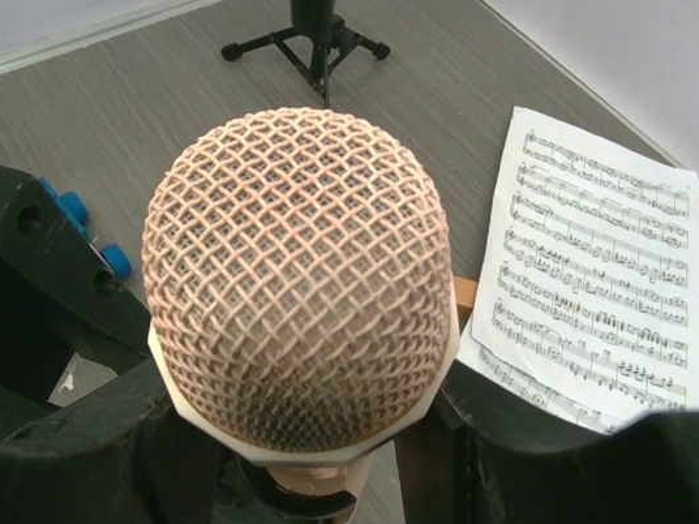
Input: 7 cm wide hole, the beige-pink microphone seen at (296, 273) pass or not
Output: yes
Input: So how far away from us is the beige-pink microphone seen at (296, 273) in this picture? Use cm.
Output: Roughly 8 cm.
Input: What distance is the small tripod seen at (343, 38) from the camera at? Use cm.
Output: It's 52 cm away.
